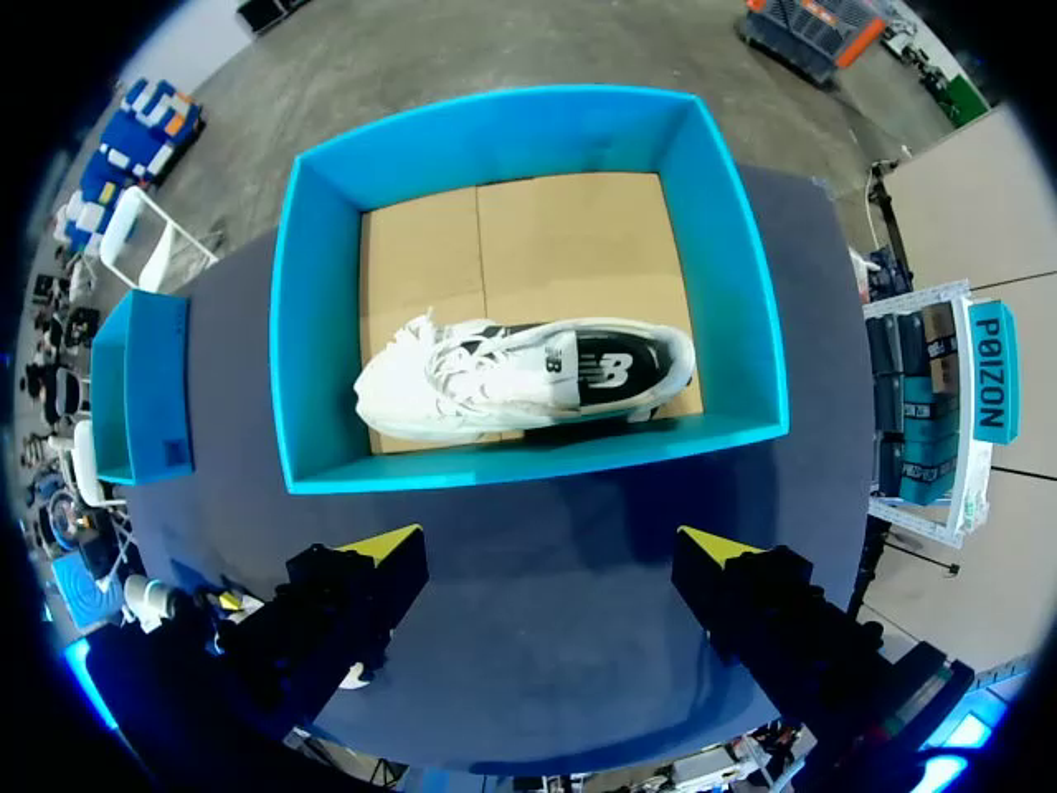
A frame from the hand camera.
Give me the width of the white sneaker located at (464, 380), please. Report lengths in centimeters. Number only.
7.2

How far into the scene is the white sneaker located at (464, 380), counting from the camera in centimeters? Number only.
25.1

